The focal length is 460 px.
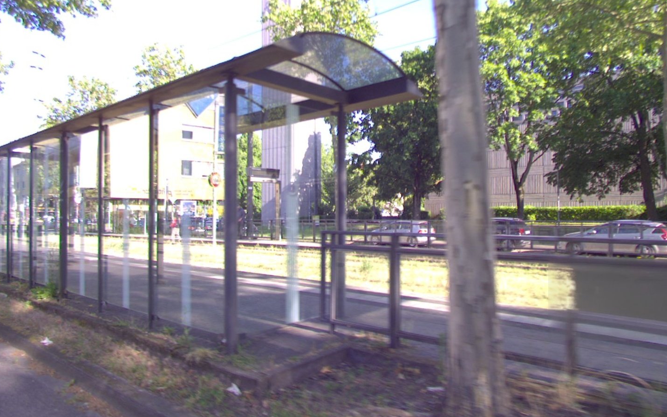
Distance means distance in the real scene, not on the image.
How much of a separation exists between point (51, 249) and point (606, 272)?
10.6m

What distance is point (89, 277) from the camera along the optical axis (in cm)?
878

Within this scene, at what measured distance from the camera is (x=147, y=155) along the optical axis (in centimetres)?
480

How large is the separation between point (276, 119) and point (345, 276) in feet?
18.2

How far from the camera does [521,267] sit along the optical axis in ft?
36.8

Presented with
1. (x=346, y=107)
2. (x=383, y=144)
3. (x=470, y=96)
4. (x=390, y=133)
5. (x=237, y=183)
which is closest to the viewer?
(x=470, y=96)

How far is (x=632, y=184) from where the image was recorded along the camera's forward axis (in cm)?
3663

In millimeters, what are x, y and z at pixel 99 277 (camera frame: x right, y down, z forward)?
(-4202, 1203, 8523)

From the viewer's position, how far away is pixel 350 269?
11.5 m

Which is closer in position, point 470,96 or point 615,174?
point 470,96

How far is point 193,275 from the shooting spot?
8.56 metres

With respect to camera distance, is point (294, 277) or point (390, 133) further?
point (390, 133)

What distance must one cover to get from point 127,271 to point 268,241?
37.3 ft

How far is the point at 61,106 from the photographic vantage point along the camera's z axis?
37.4 metres

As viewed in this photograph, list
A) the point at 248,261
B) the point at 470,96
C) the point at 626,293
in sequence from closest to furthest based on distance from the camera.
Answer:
the point at 470,96, the point at 626,293, the point at 248,261

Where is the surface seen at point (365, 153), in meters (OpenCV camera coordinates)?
(2.22, -3.65, 32.02)

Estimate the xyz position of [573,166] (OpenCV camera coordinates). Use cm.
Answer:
(1800, -308, 3417)

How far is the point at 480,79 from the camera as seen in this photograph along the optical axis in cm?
258

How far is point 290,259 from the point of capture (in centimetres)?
1492

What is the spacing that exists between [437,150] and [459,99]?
27.8m

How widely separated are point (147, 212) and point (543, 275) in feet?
27.7

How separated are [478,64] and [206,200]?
77.6 m

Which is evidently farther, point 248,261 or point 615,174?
point 615,174
